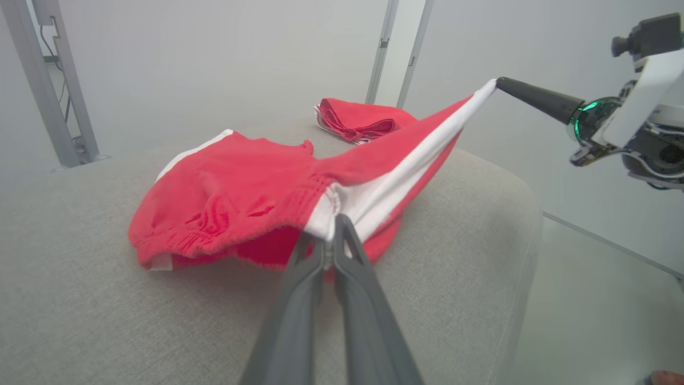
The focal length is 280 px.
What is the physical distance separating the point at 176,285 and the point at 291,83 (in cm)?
80.6

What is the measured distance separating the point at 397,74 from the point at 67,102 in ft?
3.488

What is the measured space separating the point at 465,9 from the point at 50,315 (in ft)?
3.996

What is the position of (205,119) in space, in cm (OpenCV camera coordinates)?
(-35.8, -19.1, 72.8)

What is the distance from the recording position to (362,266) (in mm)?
79

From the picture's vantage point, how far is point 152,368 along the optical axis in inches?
6.18

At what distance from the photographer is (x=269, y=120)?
0.893 meters

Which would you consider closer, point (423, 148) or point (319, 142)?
point (423, 148)

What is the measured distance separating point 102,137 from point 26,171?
0.468 feet

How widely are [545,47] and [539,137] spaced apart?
0.294 meters

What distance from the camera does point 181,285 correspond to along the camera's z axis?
0.204m

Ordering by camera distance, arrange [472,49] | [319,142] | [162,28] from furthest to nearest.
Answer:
1. [472,49]
2. [162,28]
3. [319,142]

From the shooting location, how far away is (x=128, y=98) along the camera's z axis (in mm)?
576

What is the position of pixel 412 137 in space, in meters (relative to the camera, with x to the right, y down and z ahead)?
(0.040, -0.031, 0.160)

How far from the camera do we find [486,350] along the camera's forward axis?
224 millimetres

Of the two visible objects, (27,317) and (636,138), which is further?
(636,138)

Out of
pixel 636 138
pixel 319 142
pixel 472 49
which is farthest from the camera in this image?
pixel 472 49

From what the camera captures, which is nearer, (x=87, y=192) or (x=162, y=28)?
(x=87, y=192)

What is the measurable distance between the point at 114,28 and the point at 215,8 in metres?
0.216

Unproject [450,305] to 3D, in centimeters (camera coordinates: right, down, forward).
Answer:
(10.0, 10.4, 25.6)

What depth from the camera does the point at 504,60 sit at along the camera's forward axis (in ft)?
3.072

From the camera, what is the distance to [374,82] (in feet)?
3.994

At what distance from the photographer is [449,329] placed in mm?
235
